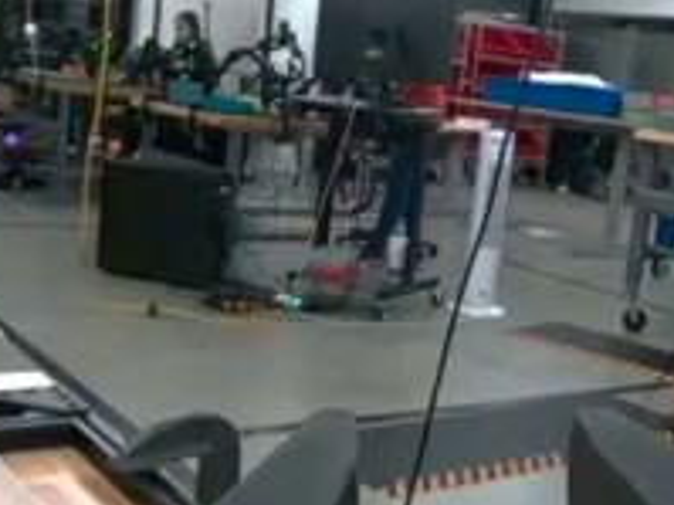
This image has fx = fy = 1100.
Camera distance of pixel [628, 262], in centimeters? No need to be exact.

Estimated at 559 cm.

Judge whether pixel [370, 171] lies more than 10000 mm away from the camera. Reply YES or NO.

NO

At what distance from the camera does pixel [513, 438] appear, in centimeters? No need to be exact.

I'd estimate 373 cm.

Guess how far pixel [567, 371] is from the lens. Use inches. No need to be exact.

182 in, roughly.

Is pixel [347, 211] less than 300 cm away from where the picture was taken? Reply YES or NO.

NO

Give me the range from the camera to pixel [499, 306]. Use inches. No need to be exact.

Close to 222 in.

